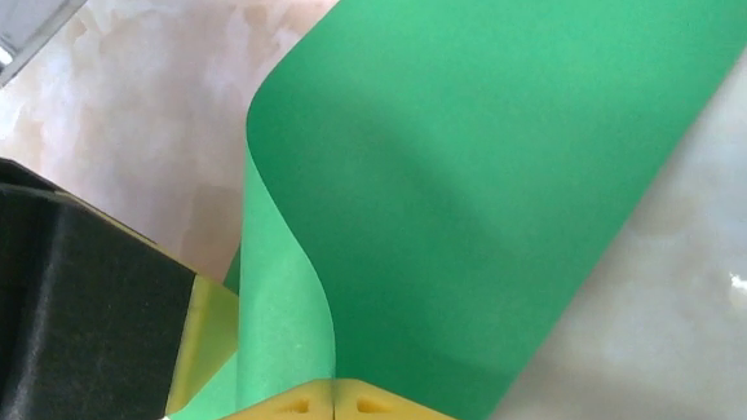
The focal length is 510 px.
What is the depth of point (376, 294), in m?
0.118
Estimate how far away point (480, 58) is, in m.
0.120
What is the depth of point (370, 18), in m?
0.135
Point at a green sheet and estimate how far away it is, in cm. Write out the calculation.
Position in the image: (460, 136)
Edges: (313, 30), (612, 236)
Size in pixels = sqrt((612 - 313)^2 + (236 - 30)^2) = 363 px
Physical size ≈ 9.1 cm
Depth = focal length * physical size / size in pixels = 510 * 9.1 / 363 = 12.8 cm
